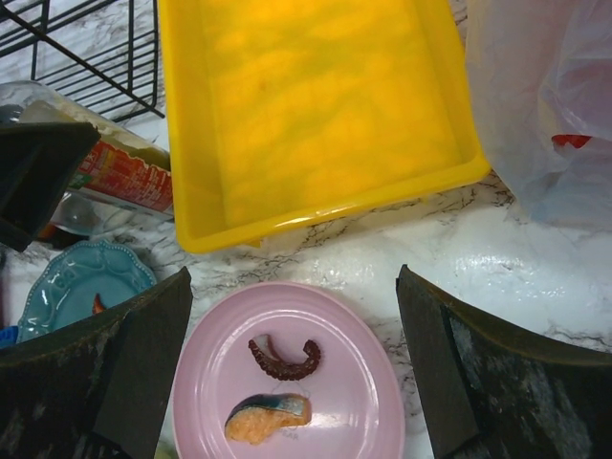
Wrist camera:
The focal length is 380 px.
how far left-right is the pink plate at pixel (351, 391) relative to the hand
[centimetres] right: 4.0 cm
how far left-right is the yellow tray at pixel (317, 110) relative to the hand
[centimetres] right: 1.7 cm
50 cm forward along the gripper axis — would that still leave it short of the yellow tray at pixel (317, 110)? no
how far do the fingers have to go forward to get to the pink plate at pixel (351, 391)
[centimetres] 1.3 cm
